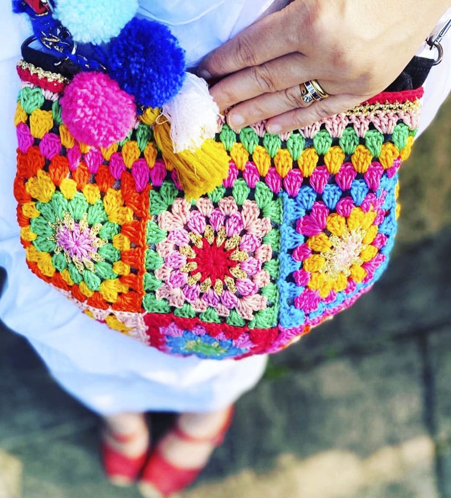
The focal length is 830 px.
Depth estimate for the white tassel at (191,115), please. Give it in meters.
0.628 meters.
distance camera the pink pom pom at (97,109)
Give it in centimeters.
63.3 centimeters.
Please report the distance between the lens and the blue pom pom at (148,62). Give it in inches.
24.3 inches.
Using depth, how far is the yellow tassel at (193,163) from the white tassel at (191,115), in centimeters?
3.9 centimeters.
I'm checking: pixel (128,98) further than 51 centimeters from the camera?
Yes.
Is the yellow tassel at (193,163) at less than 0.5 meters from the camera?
No.
